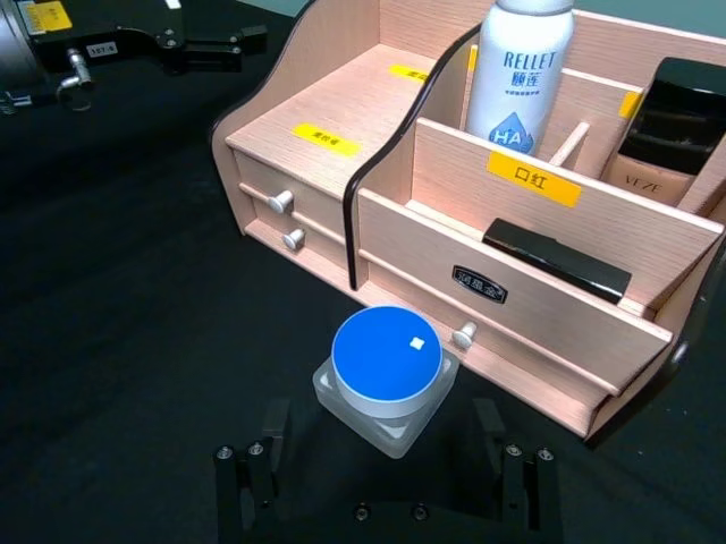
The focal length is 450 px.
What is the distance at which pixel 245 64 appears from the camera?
1.768 feet

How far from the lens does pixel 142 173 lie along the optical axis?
0.406m

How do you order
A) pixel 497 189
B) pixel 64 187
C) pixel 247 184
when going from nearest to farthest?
pixel 497 189
pixel 247 184
pixel 64 187

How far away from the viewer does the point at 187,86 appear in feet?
1.664

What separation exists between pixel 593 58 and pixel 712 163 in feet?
0.329

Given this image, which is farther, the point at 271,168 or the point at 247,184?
the point at 247,184

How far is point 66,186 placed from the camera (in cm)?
40.0

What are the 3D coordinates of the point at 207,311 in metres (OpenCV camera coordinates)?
(-0.104, 0.026, 0.303)

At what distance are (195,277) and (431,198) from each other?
0.176m

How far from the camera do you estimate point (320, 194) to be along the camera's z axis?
265 mm

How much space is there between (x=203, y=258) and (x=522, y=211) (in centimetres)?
22.6

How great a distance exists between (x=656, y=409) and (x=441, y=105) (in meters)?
0.215

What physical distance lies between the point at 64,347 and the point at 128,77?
376 millimetres

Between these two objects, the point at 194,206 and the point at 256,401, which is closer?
the point at 256,401

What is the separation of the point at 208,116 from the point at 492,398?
393 mm

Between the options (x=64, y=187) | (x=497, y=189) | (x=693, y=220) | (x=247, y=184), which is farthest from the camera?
(x=64, y=187)

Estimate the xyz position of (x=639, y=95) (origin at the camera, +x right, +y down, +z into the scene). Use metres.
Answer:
(0.145, -0.092, 0.230)

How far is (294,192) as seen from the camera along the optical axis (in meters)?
0.281

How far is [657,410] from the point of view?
247 mm

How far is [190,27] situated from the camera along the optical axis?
1.023 feet

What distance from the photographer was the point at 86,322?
302 millimetres

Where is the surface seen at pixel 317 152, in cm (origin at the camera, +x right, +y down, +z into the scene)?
(-2.7, -7.5, 27.7)
